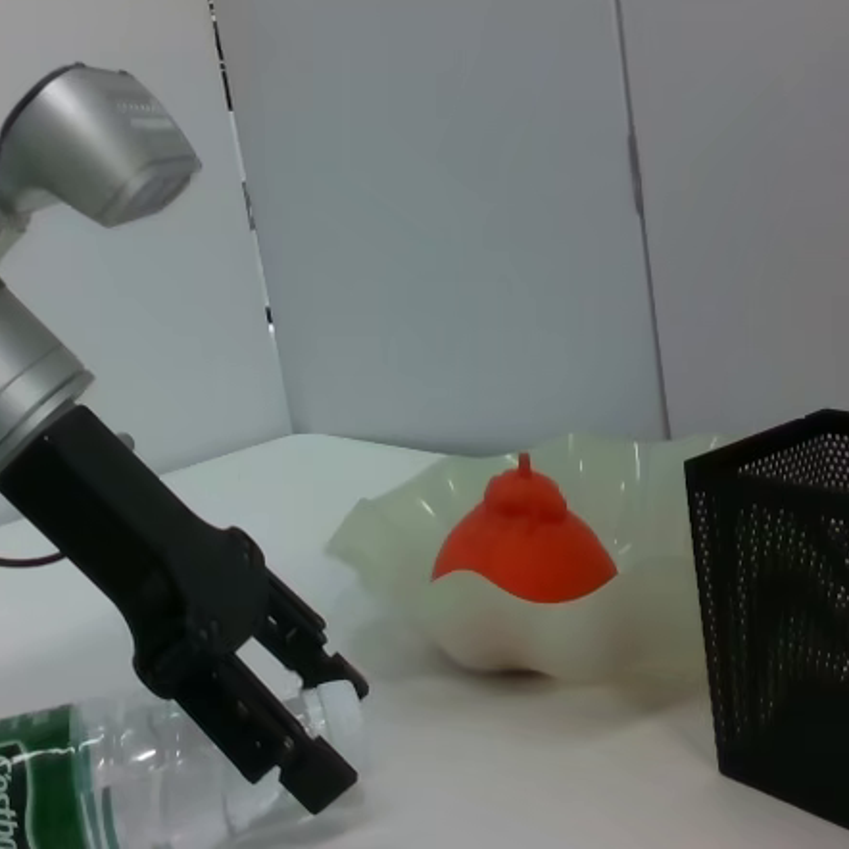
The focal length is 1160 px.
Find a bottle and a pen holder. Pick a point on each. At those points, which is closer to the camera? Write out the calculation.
Bottle: at (102, 773), depth ≈ 39.0 cm
Pen holder: at (805, 511), depth ≈ 34.0 cm
Depths: 34.0 < 39.0
Closer to the camera: pen holder
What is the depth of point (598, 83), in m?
0.695
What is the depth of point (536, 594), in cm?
47.8
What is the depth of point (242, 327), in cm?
102.5
